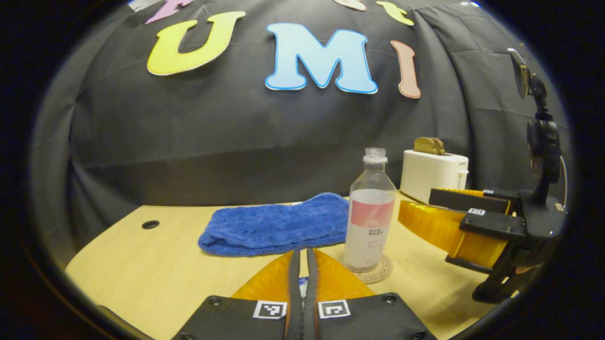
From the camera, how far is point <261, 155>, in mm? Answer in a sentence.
Judging by eye, point <261, 155> is 535 millimetres from the camera.
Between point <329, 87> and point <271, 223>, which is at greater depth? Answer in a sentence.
Of the pair point <329, 87> and point <271, 223>, the one farther out is point <329, 87>.
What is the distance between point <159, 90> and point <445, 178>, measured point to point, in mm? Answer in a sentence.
Point <159, 90> and point <445, 178> are 901 millimetres apart.
